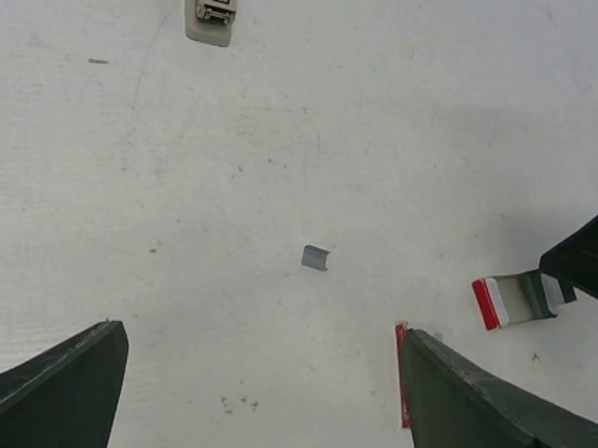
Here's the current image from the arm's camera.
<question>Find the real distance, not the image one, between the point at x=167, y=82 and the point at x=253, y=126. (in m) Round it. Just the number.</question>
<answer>0.06</answer>
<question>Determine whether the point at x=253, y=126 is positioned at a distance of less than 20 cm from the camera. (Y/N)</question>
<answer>N.</answer>
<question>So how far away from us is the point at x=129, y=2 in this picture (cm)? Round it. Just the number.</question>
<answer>39</answer>
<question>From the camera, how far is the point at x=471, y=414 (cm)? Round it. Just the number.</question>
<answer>9</answer>
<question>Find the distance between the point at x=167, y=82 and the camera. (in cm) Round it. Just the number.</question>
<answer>38</answer>
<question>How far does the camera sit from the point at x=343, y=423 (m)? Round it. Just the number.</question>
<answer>0.33</answer>
